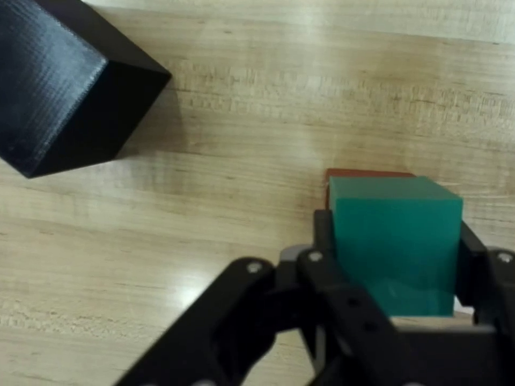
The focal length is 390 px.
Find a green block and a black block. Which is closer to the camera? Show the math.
Green block: pixel (396, 252), depth ≈ 14.2 cm
Black block: pixel (52, 86), depth ≈ 16.6 cm
Comparison: 14.2 < 16.6
Closer to the camera: green block
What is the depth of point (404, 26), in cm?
21.8
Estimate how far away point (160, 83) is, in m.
0.225
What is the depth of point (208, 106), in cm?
23.3
